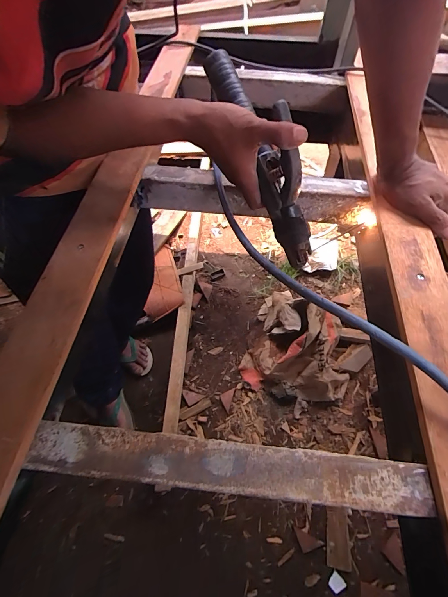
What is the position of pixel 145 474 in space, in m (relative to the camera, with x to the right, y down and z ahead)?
(-0.067, 0.149, 0.247)

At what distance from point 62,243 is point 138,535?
83.7cm

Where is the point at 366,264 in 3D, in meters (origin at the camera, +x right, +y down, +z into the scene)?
(0.228, -0.053, 0.468)

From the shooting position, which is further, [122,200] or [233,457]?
[122,200]

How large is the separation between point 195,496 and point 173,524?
0.09 m

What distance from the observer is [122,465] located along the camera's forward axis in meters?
0.25

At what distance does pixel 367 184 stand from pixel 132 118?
33.9 cm

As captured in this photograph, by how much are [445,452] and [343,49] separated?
74.3 centimetres

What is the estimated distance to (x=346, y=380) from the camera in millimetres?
931

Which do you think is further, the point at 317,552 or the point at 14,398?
the point at 317,552

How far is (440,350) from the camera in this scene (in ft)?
0.98

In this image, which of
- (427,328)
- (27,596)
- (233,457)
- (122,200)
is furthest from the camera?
(27,596)

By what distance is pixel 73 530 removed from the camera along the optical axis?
814mm

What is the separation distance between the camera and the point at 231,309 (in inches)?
44.63

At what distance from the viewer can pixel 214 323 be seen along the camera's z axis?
1112mm

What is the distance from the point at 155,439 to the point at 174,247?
3.475 ft

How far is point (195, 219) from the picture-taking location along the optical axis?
1.26 meters

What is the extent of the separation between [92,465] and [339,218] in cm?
45.8

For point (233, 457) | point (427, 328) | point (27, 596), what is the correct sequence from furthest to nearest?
1. point (27, 596)
2. point (427, 328)
3. point (233, 457)

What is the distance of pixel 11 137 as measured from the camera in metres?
0.31

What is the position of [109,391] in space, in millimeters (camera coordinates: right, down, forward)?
(-360, 293, 926)

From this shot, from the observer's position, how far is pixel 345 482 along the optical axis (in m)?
0.25

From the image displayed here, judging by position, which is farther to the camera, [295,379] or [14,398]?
[295,379]
